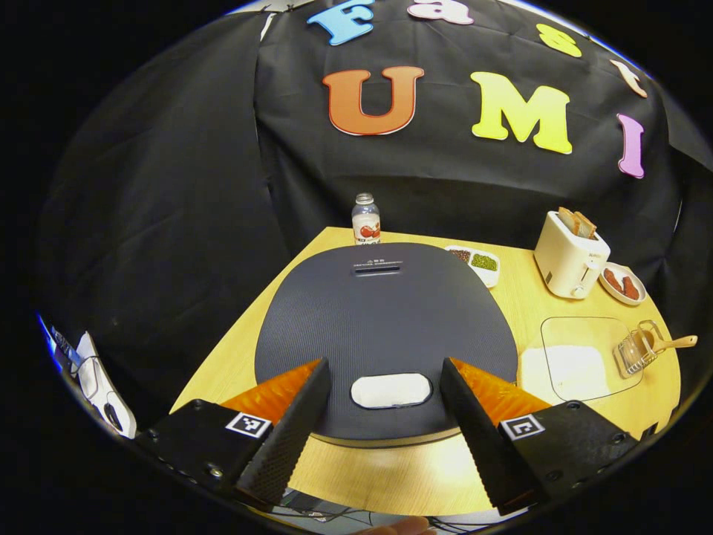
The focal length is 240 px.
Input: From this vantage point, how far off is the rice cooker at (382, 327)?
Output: 6.9 in
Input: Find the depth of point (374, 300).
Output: 7.8 in
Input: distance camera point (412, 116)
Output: 21.1 in
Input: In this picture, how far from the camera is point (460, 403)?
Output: 3.8 in
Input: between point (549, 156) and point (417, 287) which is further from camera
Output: point (549, 156)
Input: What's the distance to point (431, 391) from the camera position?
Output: 5.1 in
